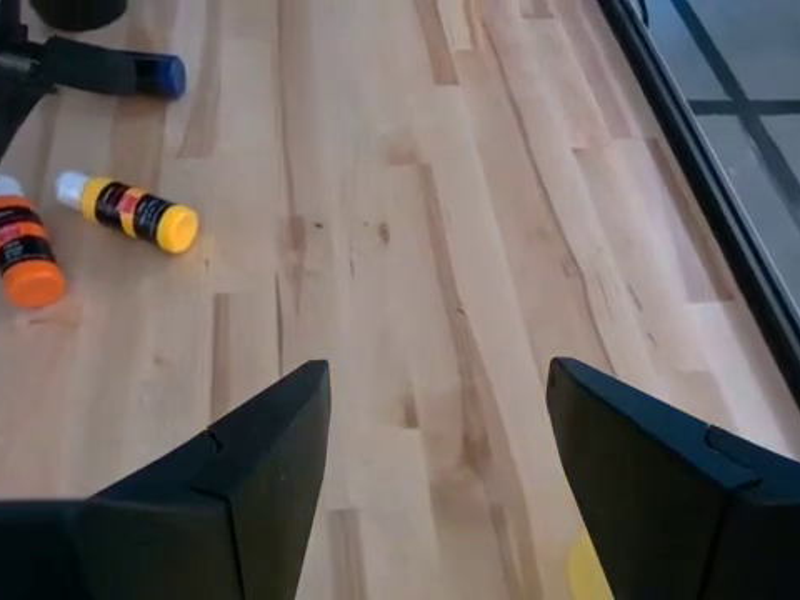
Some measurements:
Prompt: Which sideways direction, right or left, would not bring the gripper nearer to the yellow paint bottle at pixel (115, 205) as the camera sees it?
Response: right

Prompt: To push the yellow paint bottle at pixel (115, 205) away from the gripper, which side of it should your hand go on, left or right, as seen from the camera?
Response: right

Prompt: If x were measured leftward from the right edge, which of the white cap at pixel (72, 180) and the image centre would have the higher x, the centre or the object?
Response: the object

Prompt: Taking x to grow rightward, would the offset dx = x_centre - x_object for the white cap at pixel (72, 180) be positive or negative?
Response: positive

